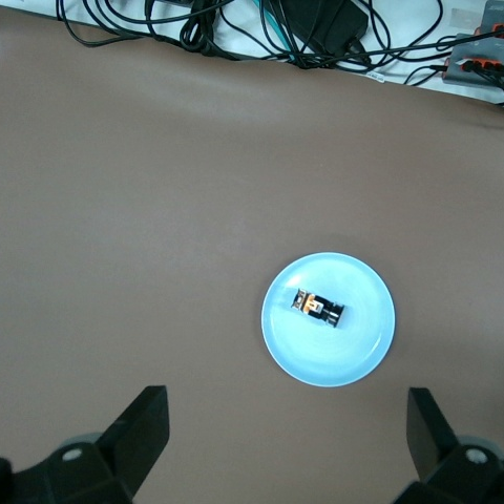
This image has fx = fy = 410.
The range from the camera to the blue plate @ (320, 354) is 0.576 m.
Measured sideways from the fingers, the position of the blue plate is 0.020 m right.
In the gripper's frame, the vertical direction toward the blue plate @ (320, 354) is down.
